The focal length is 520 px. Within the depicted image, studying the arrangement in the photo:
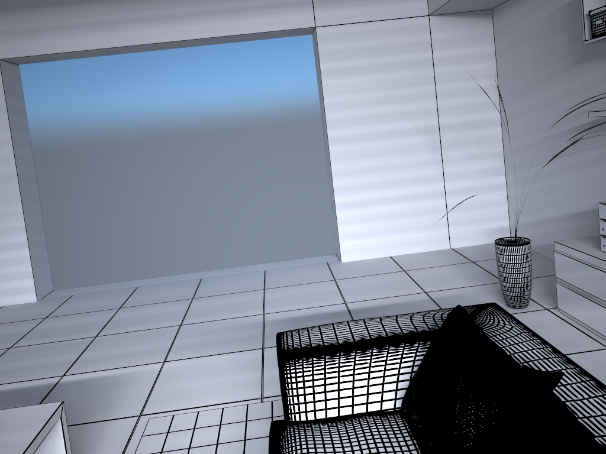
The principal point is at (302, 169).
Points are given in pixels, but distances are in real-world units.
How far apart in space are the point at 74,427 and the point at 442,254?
3380 mm

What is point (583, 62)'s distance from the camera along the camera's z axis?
11.8 feet

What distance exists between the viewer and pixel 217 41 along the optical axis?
4965 mm

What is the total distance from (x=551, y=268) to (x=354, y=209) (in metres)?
1.74

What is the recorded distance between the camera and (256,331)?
137 inches

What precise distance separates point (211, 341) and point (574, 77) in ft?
10.2

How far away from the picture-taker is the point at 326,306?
150 inches

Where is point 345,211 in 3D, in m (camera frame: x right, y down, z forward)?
(0.41, 0.40, 4.94)

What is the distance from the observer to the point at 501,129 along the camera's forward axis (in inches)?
196

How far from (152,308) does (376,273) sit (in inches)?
74.0

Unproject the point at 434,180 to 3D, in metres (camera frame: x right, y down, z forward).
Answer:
(1.25, 0.10, 4.97)

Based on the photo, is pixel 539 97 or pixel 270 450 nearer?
pixel 270 450

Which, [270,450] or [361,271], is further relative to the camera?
[361,271]

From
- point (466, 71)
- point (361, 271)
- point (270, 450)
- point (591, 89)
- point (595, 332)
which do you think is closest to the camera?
point (270, 450)

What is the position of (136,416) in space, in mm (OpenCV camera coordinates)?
(-821, 1221, 2572)

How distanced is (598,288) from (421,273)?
66.3 inches

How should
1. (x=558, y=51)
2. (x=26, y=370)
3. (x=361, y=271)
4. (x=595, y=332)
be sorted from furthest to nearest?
1. (x=361, y=271)
2. (x=558, y=51)
3. (x=26, y=370)
4. (x=595, y=332)

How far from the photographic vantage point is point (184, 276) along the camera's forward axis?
5.12 metres

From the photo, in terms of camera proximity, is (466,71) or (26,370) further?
(466,71)

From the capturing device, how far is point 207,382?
2.84 meters

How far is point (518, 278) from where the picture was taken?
3288mm

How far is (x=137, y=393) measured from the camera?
2.81 meters

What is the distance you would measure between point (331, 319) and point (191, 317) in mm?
1097
